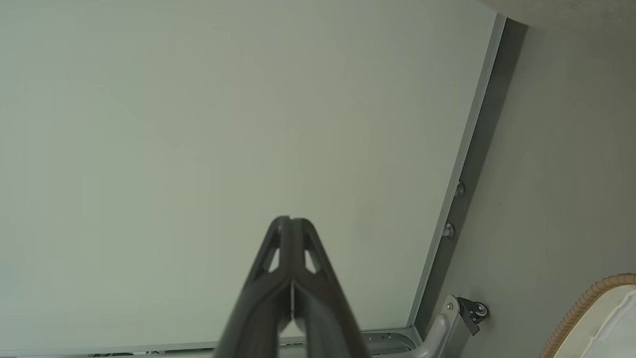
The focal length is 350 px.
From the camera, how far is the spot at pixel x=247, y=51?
Approx. 22.6 inches
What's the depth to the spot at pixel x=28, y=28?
Approx. 19.1 inches
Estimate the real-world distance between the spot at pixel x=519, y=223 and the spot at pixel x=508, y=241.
Approx. 1.8 inches
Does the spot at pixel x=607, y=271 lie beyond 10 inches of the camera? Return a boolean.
True
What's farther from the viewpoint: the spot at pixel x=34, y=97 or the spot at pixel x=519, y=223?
The spot at pixel x=519, y=223
